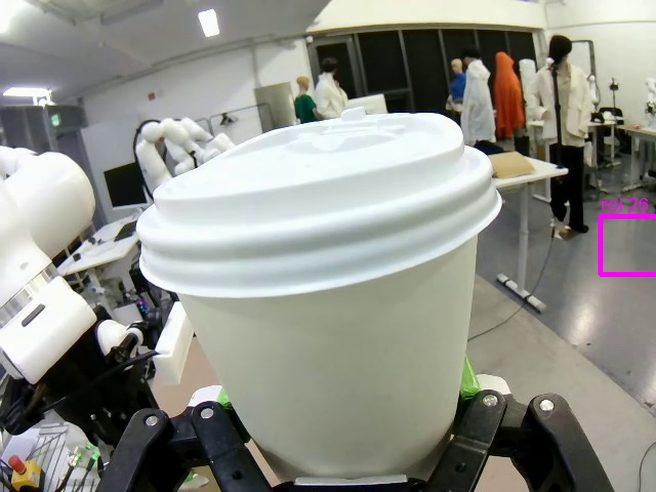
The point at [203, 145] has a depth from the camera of 230 cm.
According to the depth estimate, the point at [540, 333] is 183 cm from the camera.
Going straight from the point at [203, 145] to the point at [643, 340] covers 294 cm.
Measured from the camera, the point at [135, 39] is 342 cm away.
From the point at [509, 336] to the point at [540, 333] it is 18 cm.
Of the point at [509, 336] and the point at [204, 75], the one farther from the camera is the point at [204, 75].
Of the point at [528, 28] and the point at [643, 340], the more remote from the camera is the point at [528, 28].
